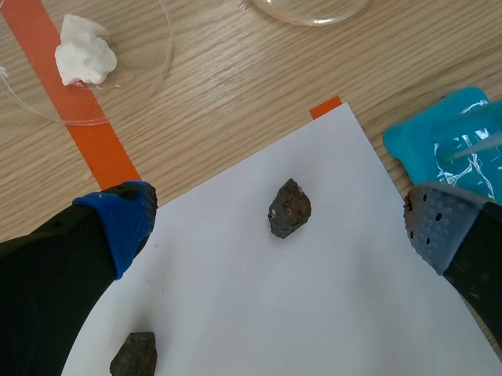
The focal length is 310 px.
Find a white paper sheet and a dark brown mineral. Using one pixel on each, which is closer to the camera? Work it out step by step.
White paper sheet: at (329, 314), depth ≈ 16.3 cm
Dark brown mineral: at (289, 207), depth ≈ 13.9 cm
Comparison: 13.9 < 16.3
Closer to the camera: dark brown mineral
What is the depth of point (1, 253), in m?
0.057
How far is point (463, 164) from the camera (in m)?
0.157
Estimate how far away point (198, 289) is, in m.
0.158
